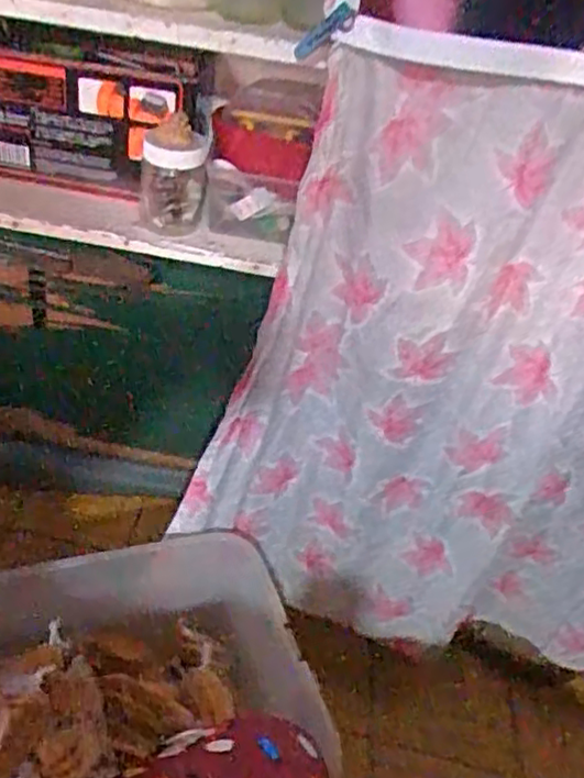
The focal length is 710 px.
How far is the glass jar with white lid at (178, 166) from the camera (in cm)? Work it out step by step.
Edges: (179, 110), (172, 236)
Actual span ≈ 14.8 cm
Span in the image = √((179 - 172)² + (236 - 110)²) = 126 px
Depth = focal length · actual span / span in the image = 710 · 14.8 / 126 = 83.4 cm
